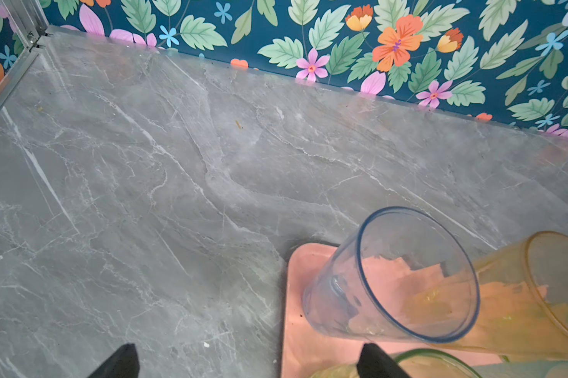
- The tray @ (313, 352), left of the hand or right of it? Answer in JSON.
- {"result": "right"}
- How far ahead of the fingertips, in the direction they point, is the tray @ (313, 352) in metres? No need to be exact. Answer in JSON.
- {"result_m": 0.11}
